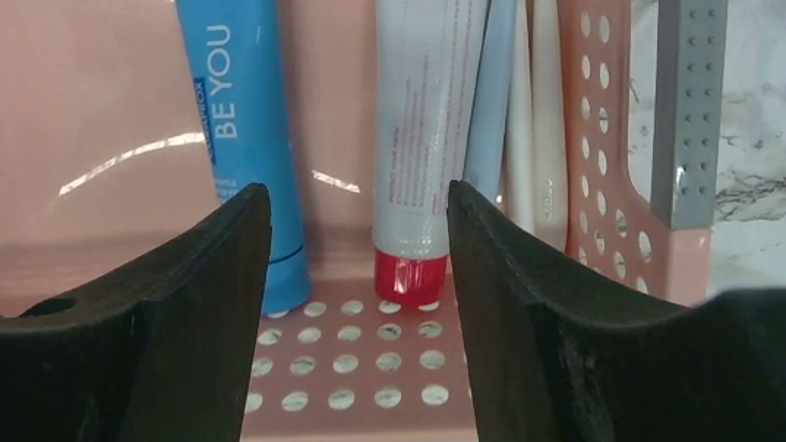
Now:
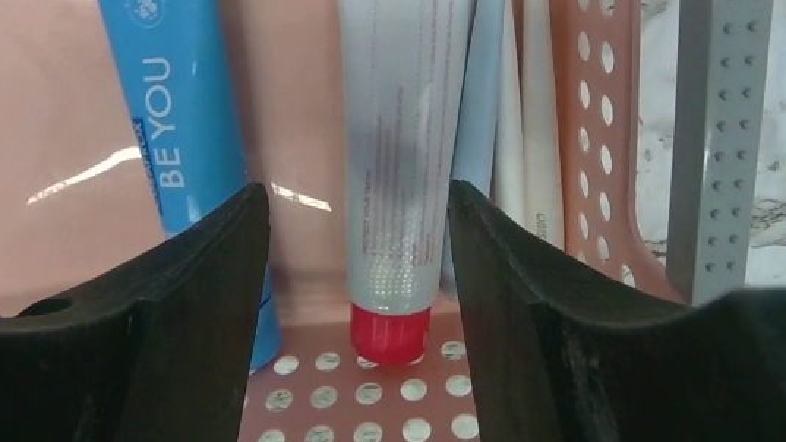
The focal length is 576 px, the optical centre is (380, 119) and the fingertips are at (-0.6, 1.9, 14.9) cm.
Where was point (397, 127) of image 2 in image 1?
[423, 90]
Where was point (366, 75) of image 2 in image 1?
[397, 44]
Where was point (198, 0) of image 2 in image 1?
out of view
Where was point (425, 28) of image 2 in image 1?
[449, 6]
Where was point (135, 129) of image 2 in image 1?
[196, 88]
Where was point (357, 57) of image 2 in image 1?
[390, 31]
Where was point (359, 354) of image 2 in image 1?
[381, 299]
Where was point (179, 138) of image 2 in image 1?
[235, 94]
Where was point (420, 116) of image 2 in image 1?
[443, 82]
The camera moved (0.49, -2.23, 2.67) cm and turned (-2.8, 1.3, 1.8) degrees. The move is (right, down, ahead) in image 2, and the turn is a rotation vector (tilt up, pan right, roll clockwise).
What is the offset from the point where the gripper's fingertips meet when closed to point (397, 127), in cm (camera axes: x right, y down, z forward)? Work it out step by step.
Match in image 1: (423, 90)
Lens distortion: small
Corrected for the turn = (423, 90) rotated by (2.8, -1.3, -1.8) degrees = (409, 61)
Parallax in y = 61 - 127 = -66 px
Pixels from centre = 61 - 119 = -58 px
Depth = (focal length × move down - pixels from centre × move ahead) / parallax = (576 × (-2.23) - (-58) × 2.67) / (-66) = (-1284.48 - (-154.86)) / (-66) = -1129.62 / (-66) = 17.1 cm
Right of the camera = (x - centre x) × depth / focal length = (397 - 380) × 17.1 / 576 = 0.5 cm
Down from the camera = (y - centre y) × depth / focal length = (127 - 119) × 17.1 / 576 = 0.2 cm
Offset = (right, down, depth) - fingertips = (0.5, 0.2, 17.1) - (-0.6, 1.9, 14.9) = (1.1, -1.7, 2.2) cm
Between the fingers? no
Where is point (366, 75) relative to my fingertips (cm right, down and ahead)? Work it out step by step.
Match in image 1: (397, 44)
Lens distortion: small
Corrected for the turn = (397, 44) rotated by (2.8, -1.3, -1.8) degrees = (381, 15)
Parallax in y = 15 - 75 = -60 px
Pixels from centre = 15 - 119 = -104 px
Depth = (focal length × move down - pixels from centre × move ahead) / parallax = (576 × (-2.23) - (-104) × 2.67) / (-60) = (-1284.48 - (-277.68)) / (-60) = -1006.8 / (-60) = 16.8 cm
Right of the camera = (x - centre x) × depth / focal length = (366 - 380) × 16.8 / 576 = -0.4 cm
Down from the camera = (y - centre y) × depth / focal length = (75 - 119) × 16.8 / 576 = -1.3 cm
Offset = (right, down, depth) - fingertips = (-0.4, -1.3, 16.8) - (-0.6, 1.9, 14.9) = (0.2, -3.2, 1.9) cm
Between the fingers? no
